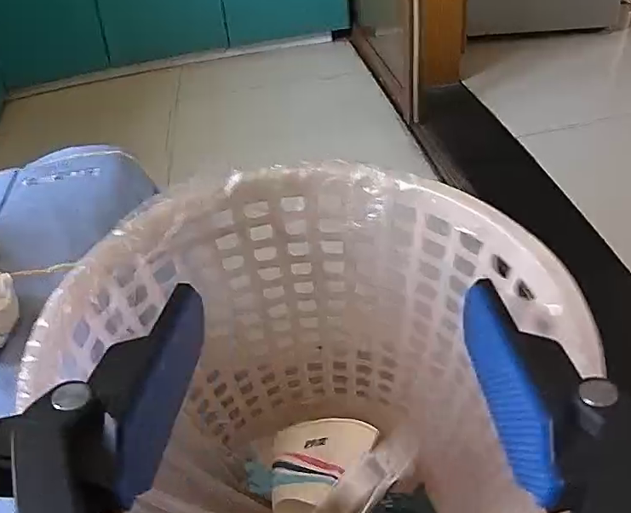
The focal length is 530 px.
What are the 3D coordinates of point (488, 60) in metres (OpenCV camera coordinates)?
(0.557, -0.616, 1.533)

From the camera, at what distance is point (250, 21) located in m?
1.580

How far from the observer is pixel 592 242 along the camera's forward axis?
34.68 inches

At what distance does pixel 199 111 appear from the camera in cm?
140.1

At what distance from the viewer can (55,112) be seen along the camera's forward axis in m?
1.471

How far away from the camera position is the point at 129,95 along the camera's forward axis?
1.506m

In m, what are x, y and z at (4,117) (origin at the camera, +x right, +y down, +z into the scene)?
(-1.047, -0.417, 1.491)

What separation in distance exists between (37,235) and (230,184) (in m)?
0.181

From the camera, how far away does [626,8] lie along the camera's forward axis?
1738 millimetres

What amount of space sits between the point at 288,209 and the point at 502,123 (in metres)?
1.029

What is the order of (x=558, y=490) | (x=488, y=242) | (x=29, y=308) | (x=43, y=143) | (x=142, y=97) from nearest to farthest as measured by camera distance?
(x=558, y=490) < (x=488, y=242) < (x=29, y=308) < (x=43, y=143) < (x=142, y=97)

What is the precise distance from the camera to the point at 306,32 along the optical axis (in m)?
1.645

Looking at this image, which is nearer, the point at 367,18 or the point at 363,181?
the point at 363,181

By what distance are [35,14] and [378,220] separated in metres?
1.609

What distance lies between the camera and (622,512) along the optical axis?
0.186 feet

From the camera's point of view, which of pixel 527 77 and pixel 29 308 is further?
pixel 527 77

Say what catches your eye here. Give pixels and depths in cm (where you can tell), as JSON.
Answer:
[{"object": "striped paper cup", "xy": [315, 466]}, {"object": "white basket", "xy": [312, 220], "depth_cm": 34.5}]

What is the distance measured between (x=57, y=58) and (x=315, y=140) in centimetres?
98.3
